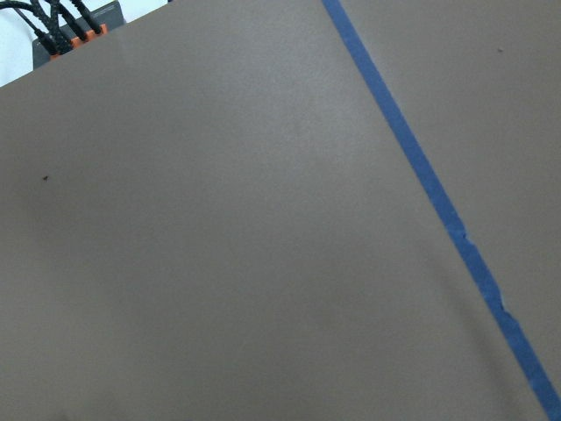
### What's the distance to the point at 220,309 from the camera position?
Somewhere near 23.3 cm.

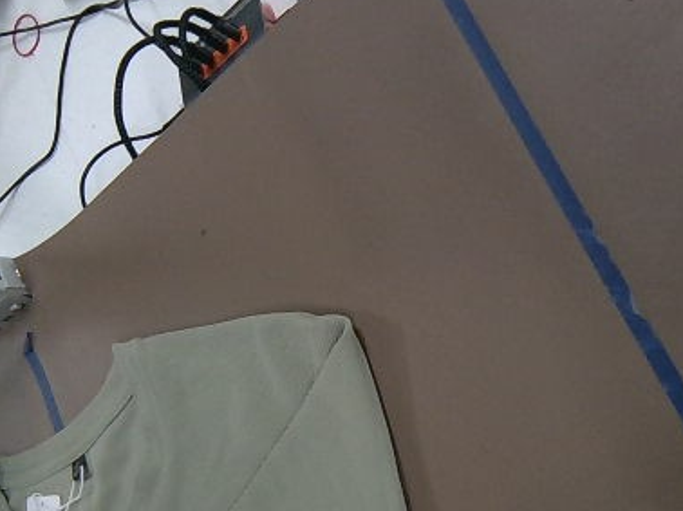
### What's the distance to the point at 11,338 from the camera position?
Somewhere near 65.6 cm.

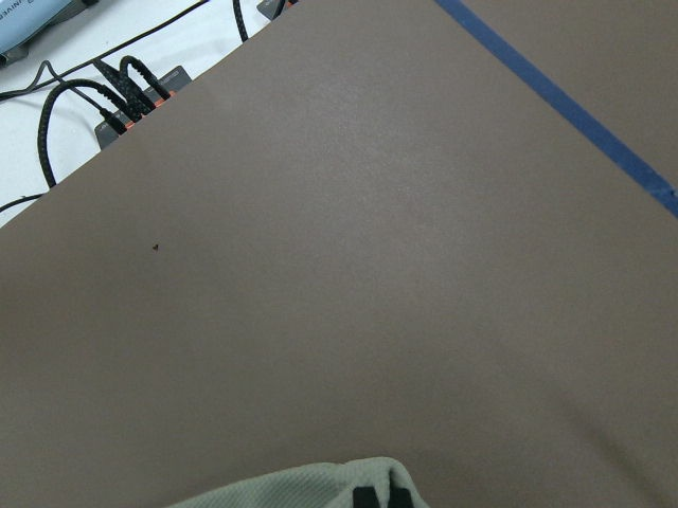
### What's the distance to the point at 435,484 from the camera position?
Somewhere near 20.9 cm.

